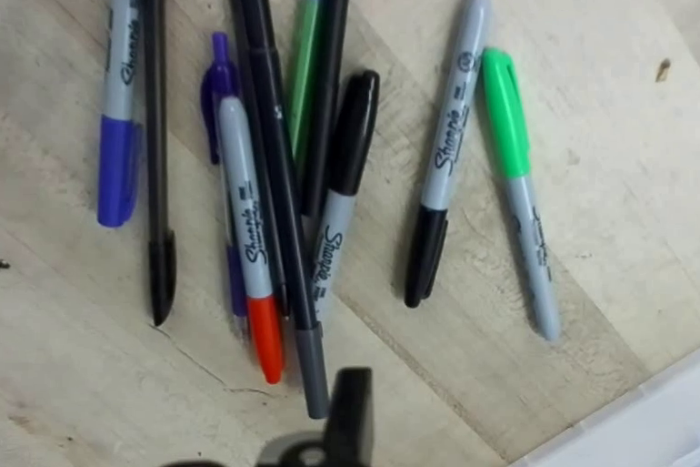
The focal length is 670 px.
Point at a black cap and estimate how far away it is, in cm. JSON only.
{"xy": [358, 107], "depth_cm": 26.7}
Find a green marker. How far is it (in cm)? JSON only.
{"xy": [500, 80], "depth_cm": 26.1}
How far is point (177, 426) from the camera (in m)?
0.360
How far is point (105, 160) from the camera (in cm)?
27.7
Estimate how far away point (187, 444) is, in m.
0.366
